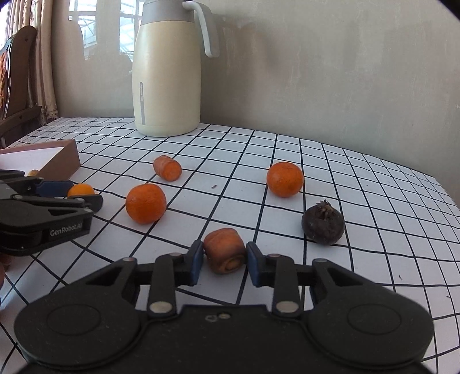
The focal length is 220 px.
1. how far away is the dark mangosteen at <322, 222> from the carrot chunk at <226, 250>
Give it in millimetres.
I'd say 101 mm.
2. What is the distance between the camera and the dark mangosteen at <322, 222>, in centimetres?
Approximately 18.1 cm.
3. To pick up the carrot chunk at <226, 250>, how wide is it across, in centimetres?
2.6 cm, roughly.
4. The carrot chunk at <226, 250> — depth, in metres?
0.134 m.
